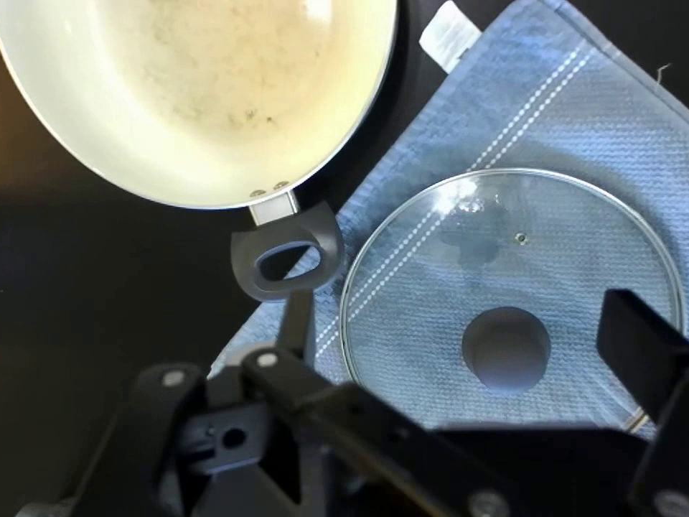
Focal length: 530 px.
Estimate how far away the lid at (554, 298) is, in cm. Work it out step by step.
Physical size ≈ 25.8 cm
Endpoints: (342, 295), (683, 300)
Size in pixels = √((683 - 342)² + (300 - 295)²) = 341 px
Depth = focal length · physical size / size in pixels = 530 · 25.8 / 341 = 40.1 cm
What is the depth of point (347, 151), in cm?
40.5
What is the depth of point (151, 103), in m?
0.411
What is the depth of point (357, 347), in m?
0.446
